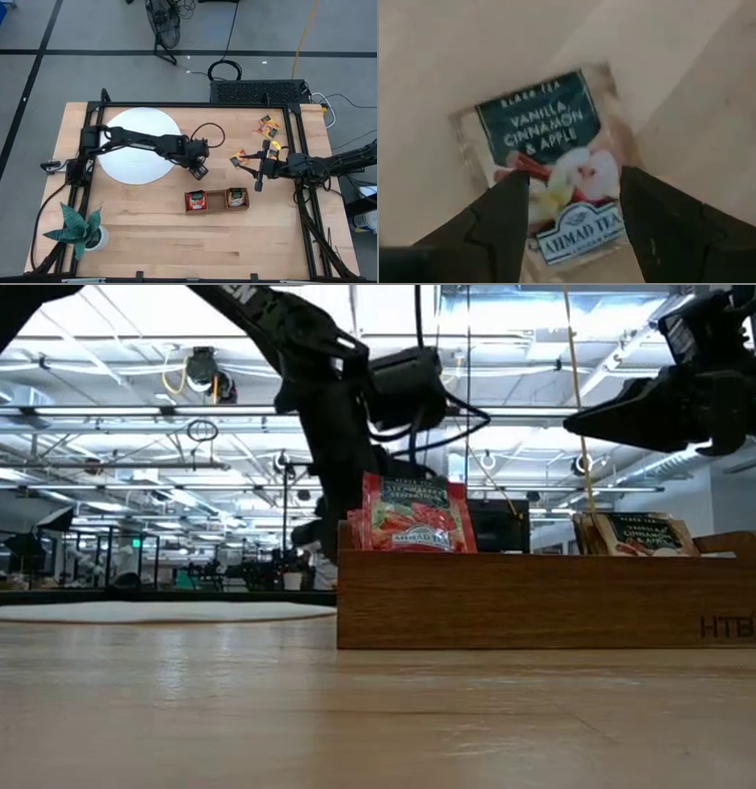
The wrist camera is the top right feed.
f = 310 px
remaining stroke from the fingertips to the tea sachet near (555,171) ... 6mm
